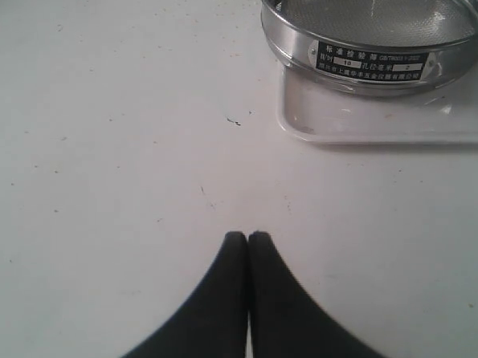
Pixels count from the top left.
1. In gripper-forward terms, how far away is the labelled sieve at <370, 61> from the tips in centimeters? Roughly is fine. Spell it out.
thirteen centimetres
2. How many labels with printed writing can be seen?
One label
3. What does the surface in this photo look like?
It is a flat, whitish surface with small dark specks and marks.
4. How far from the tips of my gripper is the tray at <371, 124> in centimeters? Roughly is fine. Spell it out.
twenty-one centimetres
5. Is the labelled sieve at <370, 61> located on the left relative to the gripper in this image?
no
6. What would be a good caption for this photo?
A round metal sieve with a dark label sits on a pale tray, with a black gripper in the foreground.
